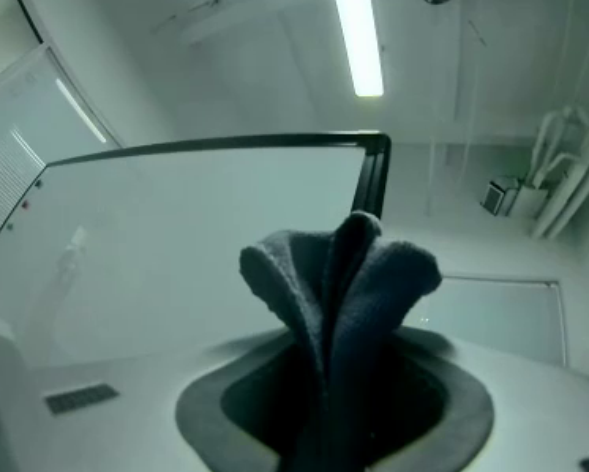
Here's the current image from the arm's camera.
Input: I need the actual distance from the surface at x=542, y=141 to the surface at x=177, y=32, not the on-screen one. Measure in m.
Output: 3.42m
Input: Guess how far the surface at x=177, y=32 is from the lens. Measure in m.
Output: 1.80m
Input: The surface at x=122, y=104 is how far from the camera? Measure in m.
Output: 1.64m
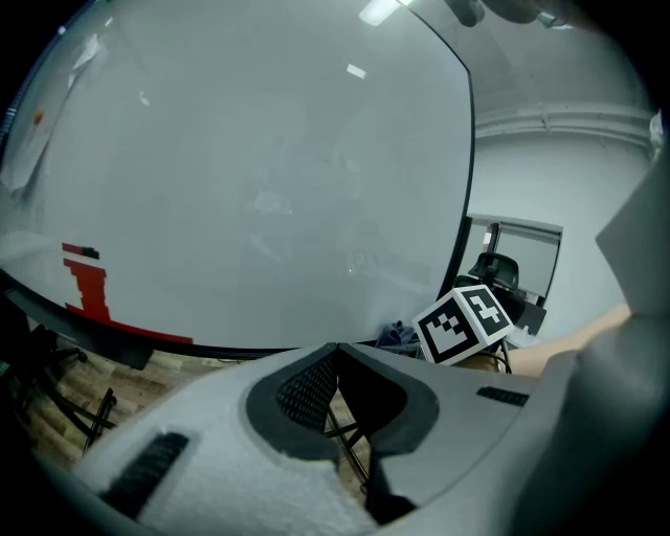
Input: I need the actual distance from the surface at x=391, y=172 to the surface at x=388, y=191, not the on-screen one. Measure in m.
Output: 0.03m
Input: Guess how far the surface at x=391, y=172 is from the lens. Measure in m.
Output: 0.21m
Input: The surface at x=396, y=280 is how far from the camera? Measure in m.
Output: 0.27m
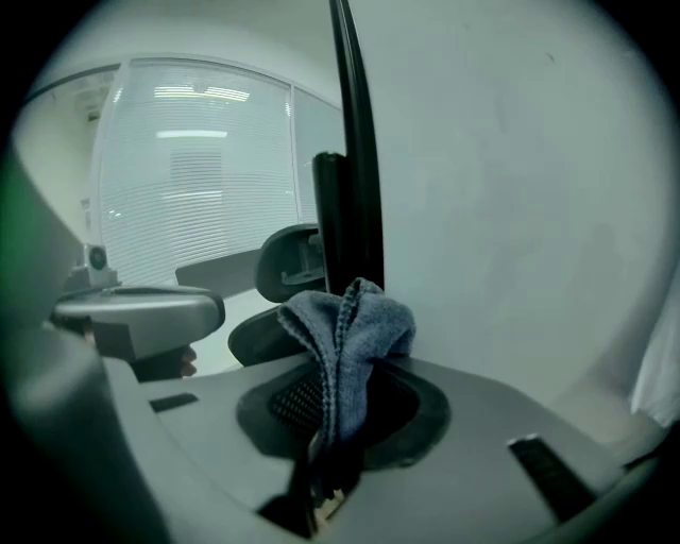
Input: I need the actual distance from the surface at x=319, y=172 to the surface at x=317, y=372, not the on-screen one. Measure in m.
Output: 0.12m
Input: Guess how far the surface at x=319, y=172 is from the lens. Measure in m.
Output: 0.10m
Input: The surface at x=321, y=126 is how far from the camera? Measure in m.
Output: 1.15m
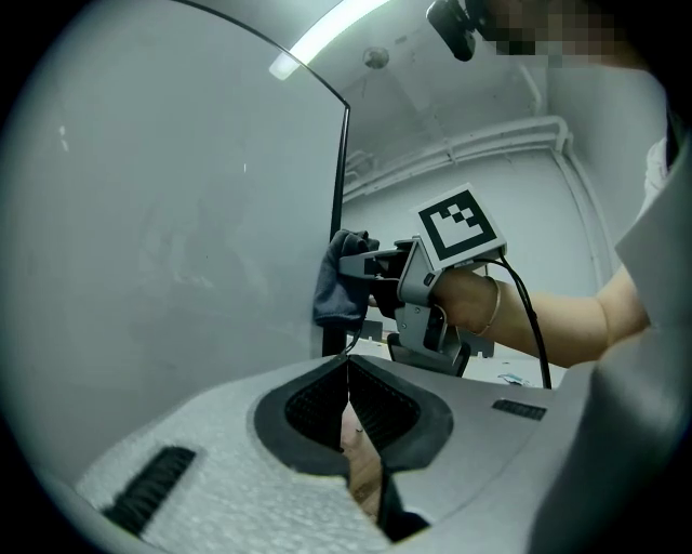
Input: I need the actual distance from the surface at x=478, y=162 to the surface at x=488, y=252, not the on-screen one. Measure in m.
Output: 2.21m
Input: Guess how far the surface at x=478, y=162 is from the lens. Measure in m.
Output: 1.30m
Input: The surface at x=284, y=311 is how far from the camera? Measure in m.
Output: 0.19m
